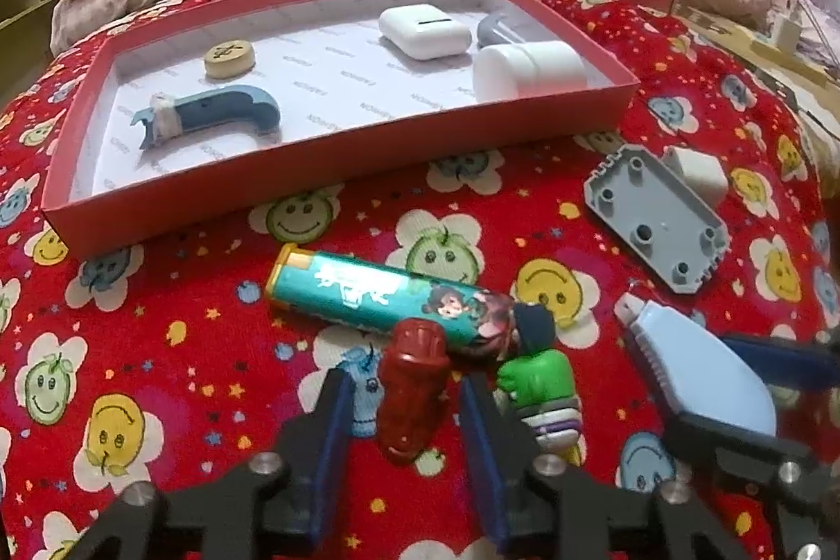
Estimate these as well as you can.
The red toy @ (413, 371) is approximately 17 mm in width.
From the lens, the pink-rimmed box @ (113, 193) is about 122 mm away.
